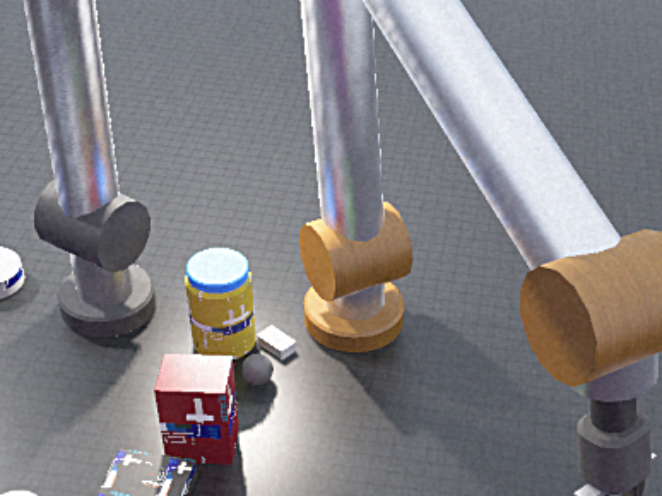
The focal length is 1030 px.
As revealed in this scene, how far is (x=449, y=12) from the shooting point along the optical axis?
0.968m

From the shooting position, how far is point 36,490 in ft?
3.922

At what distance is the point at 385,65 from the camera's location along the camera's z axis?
1999 millimetres

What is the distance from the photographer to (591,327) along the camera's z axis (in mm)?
776

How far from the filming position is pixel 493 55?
95.1 cm

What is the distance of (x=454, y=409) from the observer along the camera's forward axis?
4.230ft
